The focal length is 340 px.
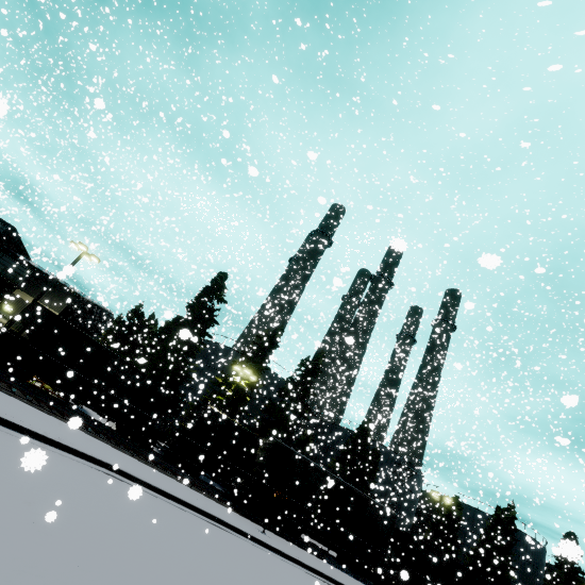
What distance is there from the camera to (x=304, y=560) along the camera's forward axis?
1676 centimetres

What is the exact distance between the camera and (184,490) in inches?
646

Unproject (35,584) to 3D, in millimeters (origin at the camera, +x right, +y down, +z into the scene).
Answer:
(-2898, 3299, 3695)

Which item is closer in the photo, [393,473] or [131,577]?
[131,577]

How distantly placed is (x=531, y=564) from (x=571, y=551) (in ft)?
203

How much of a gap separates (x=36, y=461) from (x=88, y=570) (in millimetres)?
3341

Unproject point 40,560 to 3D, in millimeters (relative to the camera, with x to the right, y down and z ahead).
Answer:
(-3233, 3444, 4218)

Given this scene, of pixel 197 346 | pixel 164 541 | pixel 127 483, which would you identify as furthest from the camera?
pixel 197 346

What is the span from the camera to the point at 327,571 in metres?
17.1

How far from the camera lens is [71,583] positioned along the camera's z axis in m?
4.12

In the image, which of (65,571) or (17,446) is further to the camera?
(17,446)

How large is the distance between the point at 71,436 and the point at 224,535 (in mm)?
7070

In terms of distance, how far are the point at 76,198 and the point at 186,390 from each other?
29430mm

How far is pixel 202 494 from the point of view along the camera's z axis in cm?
2030

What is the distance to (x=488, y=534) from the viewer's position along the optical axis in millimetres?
40525

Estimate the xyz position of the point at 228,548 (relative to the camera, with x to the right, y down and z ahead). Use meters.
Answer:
(-2.18, 8.63, 11.18)

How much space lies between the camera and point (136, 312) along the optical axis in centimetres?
3216

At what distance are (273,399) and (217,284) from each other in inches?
590

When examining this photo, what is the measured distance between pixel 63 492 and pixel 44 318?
56.2 feet

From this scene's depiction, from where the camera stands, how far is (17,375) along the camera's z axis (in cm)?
1991

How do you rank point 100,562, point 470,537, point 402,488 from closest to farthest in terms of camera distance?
point 100,562, point 402,488, point 470,537

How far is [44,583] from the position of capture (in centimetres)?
379
